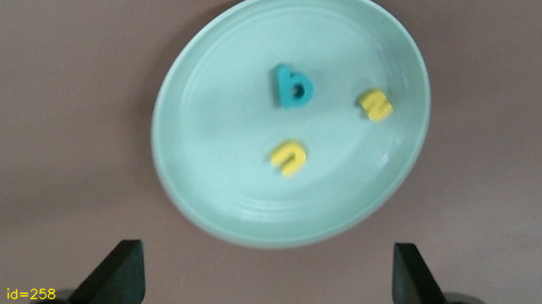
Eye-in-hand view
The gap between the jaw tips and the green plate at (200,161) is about 6 inches.
